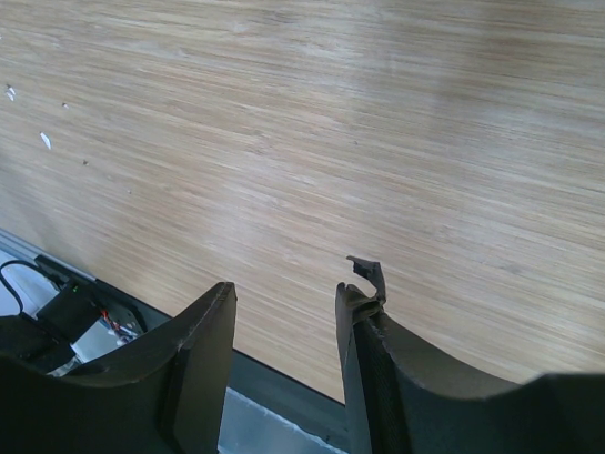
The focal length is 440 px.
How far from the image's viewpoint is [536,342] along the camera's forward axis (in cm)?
22.9

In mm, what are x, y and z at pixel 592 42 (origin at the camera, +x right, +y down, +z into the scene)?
(88, -56, 135)

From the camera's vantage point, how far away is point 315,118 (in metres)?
0.21

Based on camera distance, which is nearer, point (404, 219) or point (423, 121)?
point (423, 121)

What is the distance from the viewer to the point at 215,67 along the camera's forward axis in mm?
216

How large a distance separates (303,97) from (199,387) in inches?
5.77

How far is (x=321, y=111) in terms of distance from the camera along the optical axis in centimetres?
20.2

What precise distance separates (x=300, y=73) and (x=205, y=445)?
154 millimetres

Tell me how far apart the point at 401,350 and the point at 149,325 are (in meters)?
0.52

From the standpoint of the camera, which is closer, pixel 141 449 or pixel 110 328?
pixel 141 449

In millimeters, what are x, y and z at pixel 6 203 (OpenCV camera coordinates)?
(-373, -29, 533)

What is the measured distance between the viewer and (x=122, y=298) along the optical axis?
532 mm

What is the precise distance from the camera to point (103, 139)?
315 mm

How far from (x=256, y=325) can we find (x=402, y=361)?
32.5 cm

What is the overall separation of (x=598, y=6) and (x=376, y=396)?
0.13 meters

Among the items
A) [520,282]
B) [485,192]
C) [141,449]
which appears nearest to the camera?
[141,449]

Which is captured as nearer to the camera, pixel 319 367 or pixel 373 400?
pixel 373 400

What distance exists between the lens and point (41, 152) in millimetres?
383

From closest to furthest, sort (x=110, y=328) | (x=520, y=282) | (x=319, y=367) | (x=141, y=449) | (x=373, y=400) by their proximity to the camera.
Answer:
1. (x=141, y=449)
2. (x=373, y=400)
3. (x=520, y=282)
4. (x=319, y=367)
5. (x=110, y=328)

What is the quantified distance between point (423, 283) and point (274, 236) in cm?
9.9

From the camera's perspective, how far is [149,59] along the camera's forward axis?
0.24 meters

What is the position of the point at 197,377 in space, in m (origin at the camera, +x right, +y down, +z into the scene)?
(-0.022, 0.032, 0.090)

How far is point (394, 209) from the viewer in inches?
8.61
